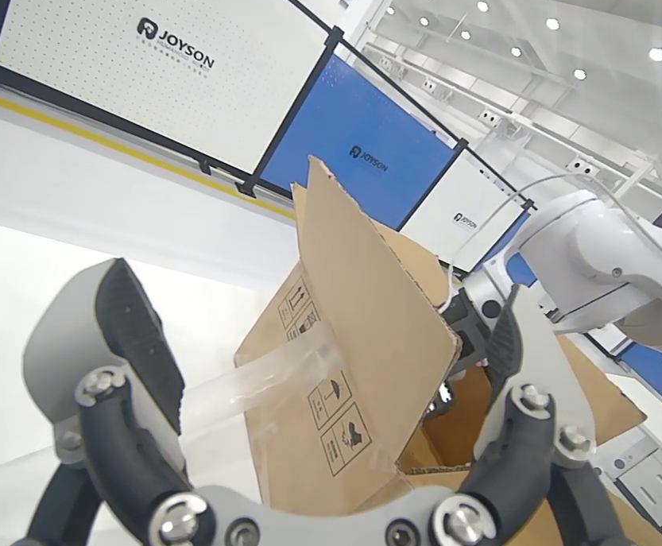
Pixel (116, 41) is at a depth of 1792 mm.
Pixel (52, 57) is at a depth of 1727 mm.
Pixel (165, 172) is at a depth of 2129 mm.
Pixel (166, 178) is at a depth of 2086 mm.
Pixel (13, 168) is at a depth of 1403 mm.
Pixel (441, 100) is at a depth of 8983 mm.
